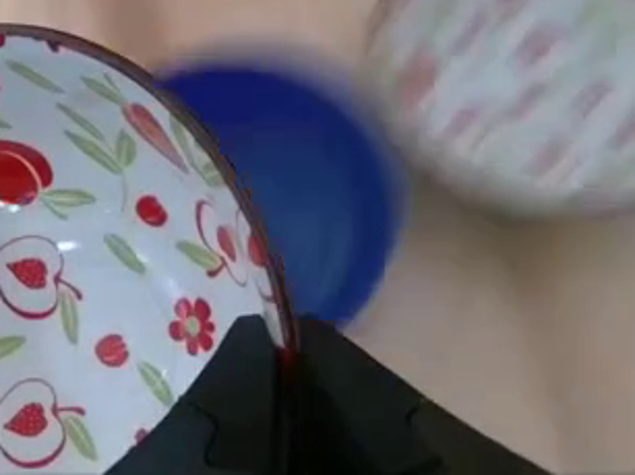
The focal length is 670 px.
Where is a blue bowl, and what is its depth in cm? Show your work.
Pixel: (317, 168)
Opposite edges: (243, 60), (375, 285)
Apparent size = √((375 - 243)² + (285 - 60)²) = 261 px
Actual size ≈ 9.7 cm
Depth = focal length × actual size / apparent size = 670 × 9.7 / 261 = 24.9 cm
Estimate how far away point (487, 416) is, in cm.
23.9
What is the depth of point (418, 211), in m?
0.27
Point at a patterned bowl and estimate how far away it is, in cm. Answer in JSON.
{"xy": [5, 269], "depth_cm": 14.7}
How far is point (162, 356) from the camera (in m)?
0.14
